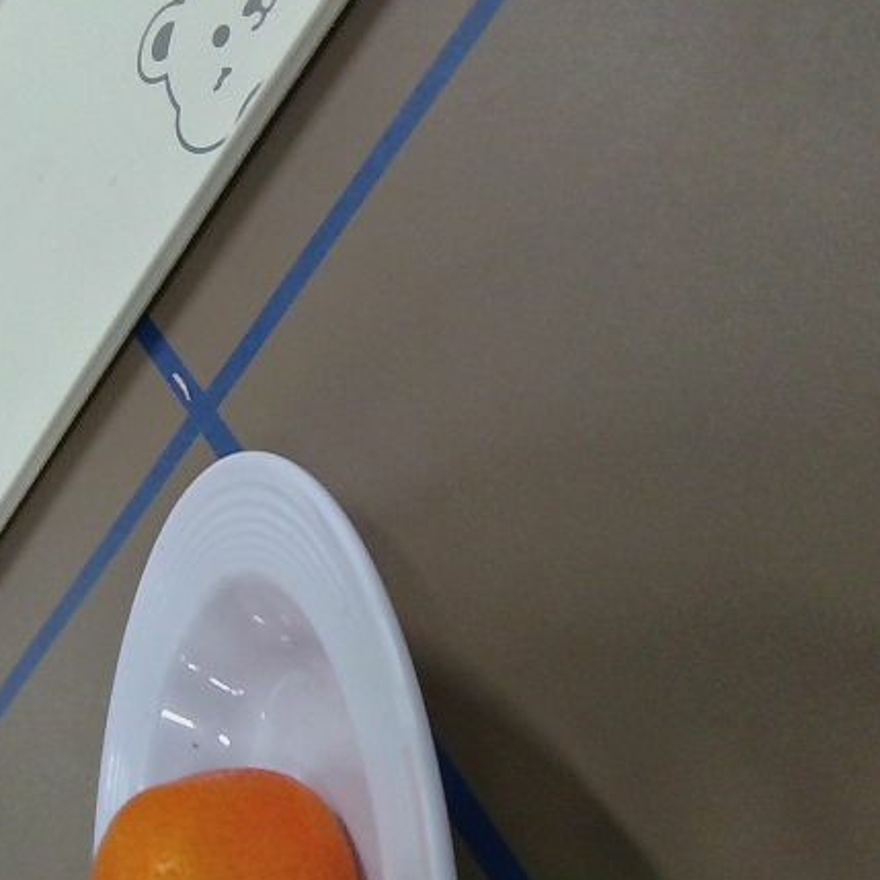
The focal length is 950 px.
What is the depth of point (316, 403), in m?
0.300
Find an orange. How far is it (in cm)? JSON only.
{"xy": [220, 864], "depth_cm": 18.7}
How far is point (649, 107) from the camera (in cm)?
24.4
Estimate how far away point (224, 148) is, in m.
0.332
